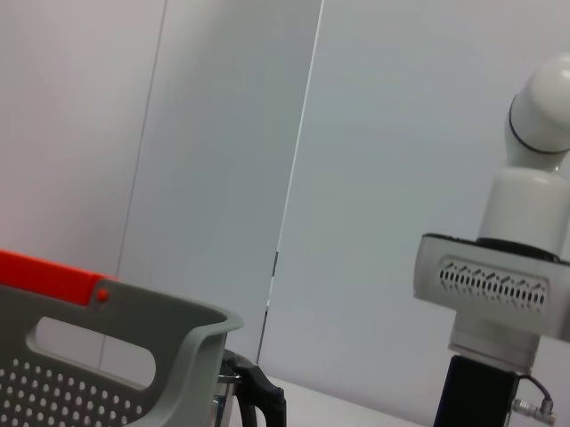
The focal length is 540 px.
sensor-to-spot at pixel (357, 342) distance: 86 centimeters
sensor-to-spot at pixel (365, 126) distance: 86 centimeters
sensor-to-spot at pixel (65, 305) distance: 38 centimeters
